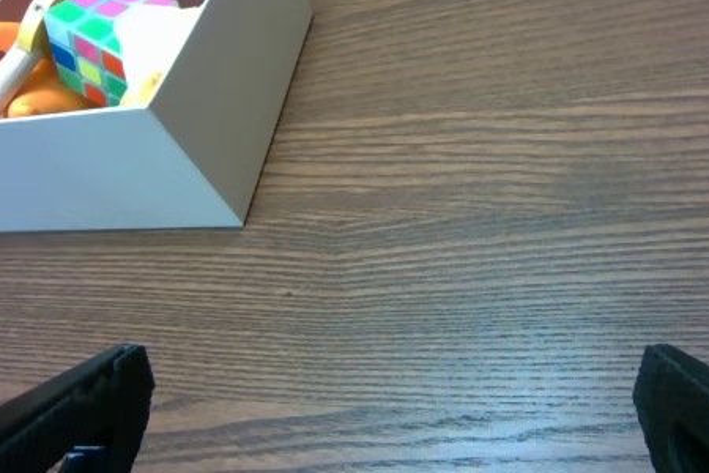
In the left-right direction, how far is the yellow disc from the fingers? No need to be exact. Don't use digits. -> Left twenty-one centimetres
fingers to the orange toy how far
No need to be exact. Don't use digits. -> Thirty centimetres
up/down in my cam frame to face the cube @ <81, 18> -> Up
to reach the cube @ <81, 18> do the jaws go right? Return a boolean. -> False
What forward advance puts the fingertips level with the yellow disc? No need to be exact. Don't use digits. -> Twenty-three centimetres
how far do I still have to push forward to be even with the cube @ <81, 18>
No need to be exact. Don't use digits. -> Twenty-two centimetres
